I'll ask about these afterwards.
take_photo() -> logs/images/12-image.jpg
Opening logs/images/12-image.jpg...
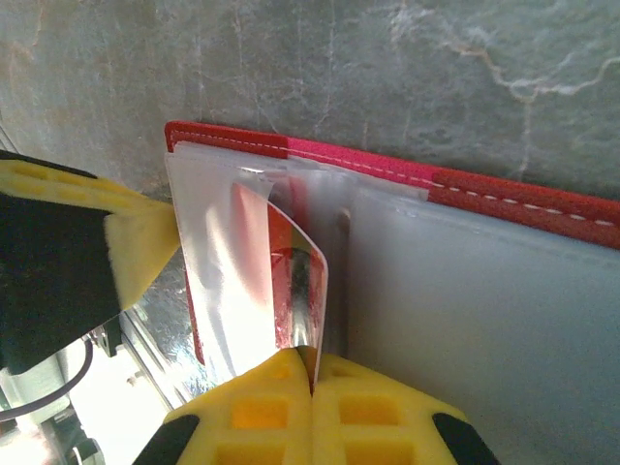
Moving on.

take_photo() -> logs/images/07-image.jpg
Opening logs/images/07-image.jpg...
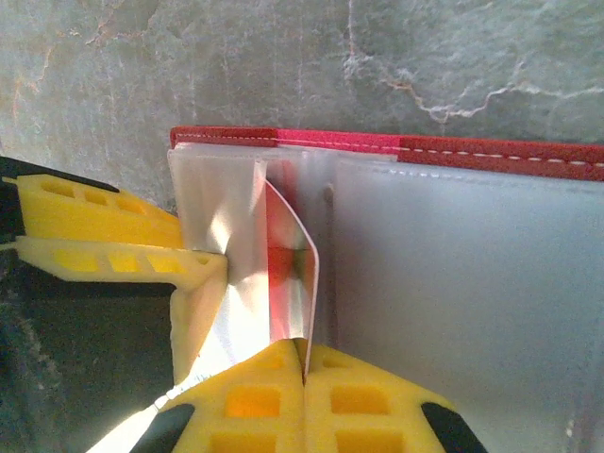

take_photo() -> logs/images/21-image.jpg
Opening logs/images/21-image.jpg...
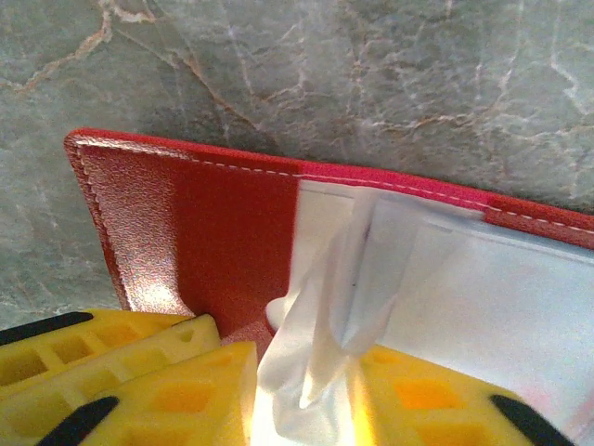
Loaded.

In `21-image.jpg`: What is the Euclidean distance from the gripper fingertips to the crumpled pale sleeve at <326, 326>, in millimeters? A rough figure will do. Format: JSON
{"answer_mm": 13}
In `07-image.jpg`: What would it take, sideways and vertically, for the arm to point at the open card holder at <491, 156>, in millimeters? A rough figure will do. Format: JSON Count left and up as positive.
{"left_mm": -35, "up_mm": 53}
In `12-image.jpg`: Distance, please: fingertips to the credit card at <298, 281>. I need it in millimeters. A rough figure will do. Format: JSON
{"answer_mm": 24}
